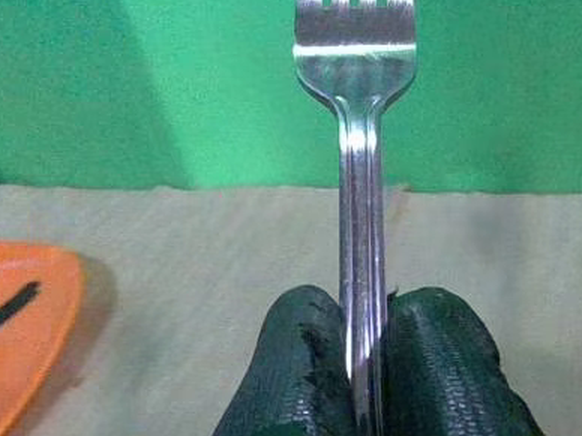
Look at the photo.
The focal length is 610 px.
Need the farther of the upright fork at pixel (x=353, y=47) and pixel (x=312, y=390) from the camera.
The upright fork at pixel (x=353, y=47)
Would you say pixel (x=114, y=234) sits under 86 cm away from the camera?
Yes
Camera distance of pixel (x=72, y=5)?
35.1 cm
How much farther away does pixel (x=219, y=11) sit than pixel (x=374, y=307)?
22.4 cm
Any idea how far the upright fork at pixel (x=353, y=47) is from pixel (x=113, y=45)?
26.8 cm
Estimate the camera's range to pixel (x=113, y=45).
35.6 cm
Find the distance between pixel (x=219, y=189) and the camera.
38.7 cm
